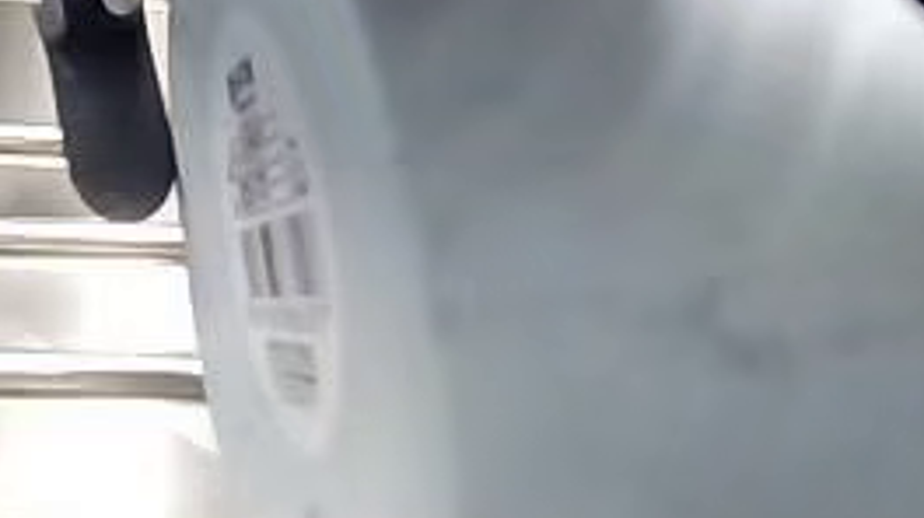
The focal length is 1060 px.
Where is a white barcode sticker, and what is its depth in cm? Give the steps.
Pixel: (278, 211)
Opposite edges: (251, 32), (310, 444)
Apparent size = sqrt((310 - 251)**2 + (444 - 32)**2) = 416 px
Real size ~ 4.0 cm
Distance from the camera = focal length * real size / apparent size = 1060 * 4.0 / 416 = 10.2 cm
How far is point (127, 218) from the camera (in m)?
0.17
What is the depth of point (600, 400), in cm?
8.0
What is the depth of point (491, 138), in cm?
8.1
